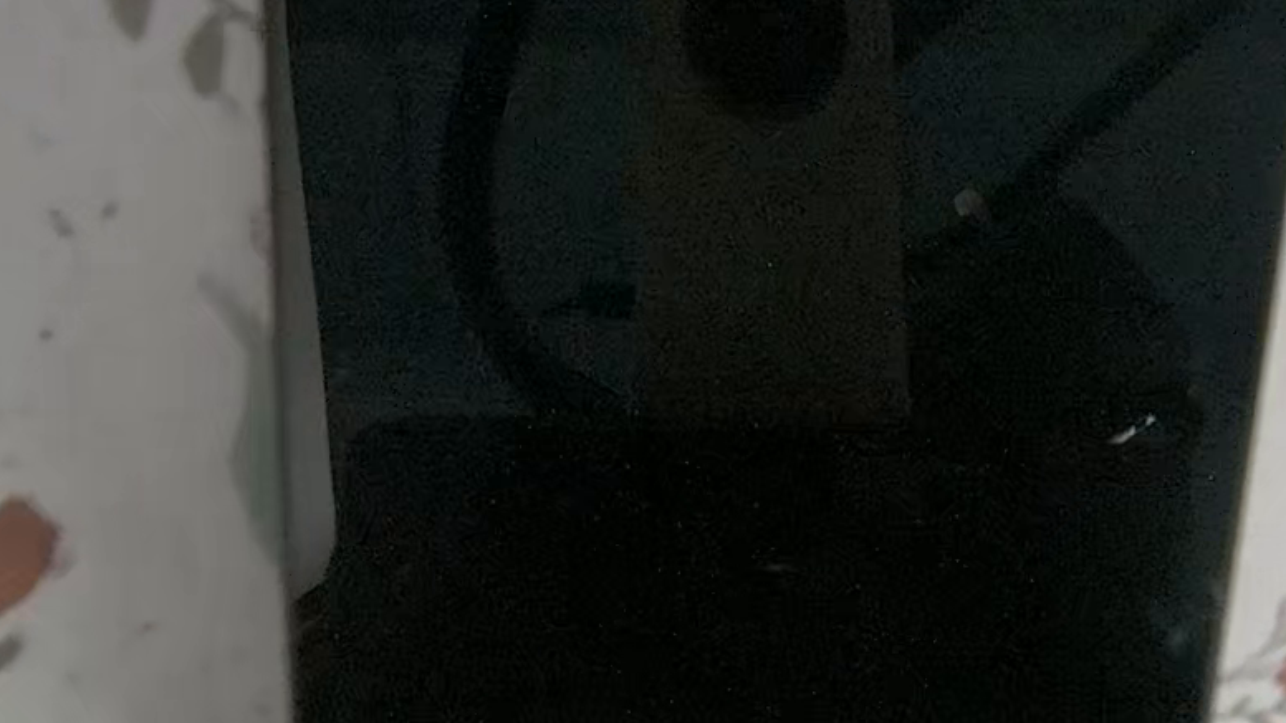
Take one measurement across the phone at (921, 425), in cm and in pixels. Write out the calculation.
Real size ≈ 7.2 cm
Edges: (323, 425), (1250, 425)
Size in the image = 1250 − 323 = 927 px
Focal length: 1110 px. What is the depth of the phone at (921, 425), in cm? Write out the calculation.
Depth = focal length × real size / size in the image = 1110 × 7.2 / 927 = 8.6 cm
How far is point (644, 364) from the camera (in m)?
0.08
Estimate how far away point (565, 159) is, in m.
0.08
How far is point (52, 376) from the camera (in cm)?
8.4
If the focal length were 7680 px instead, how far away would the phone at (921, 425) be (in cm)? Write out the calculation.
Depth = focal length × real size / size in the image = 7680 × 7.2 / 927 = 59.7 cm
